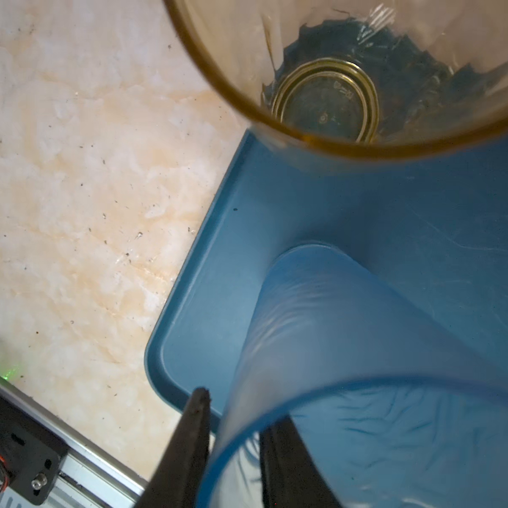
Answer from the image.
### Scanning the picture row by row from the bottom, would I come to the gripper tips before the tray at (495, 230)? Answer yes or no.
yes

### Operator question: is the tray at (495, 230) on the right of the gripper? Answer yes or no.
yes

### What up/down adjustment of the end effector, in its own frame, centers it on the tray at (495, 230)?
up: 0.023 meters

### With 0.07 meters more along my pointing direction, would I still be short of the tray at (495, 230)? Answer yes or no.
yes

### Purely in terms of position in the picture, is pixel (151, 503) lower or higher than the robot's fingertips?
lower

